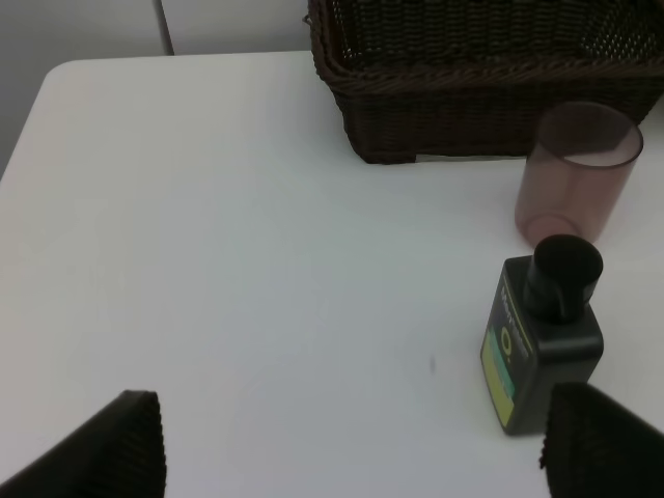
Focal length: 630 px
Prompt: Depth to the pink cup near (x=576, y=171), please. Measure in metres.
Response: roughly 0.408 m

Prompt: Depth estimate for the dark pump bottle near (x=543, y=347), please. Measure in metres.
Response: roughly 0.313 m

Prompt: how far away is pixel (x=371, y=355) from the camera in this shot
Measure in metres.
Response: roughly 0.425 m

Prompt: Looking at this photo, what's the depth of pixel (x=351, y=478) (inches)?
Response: roughly 14.6 in

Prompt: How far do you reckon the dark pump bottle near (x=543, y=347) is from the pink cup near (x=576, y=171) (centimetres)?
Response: roughly 14.7 cm

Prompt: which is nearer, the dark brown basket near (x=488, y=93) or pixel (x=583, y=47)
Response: the dark brown basket near (x=488, y=93)

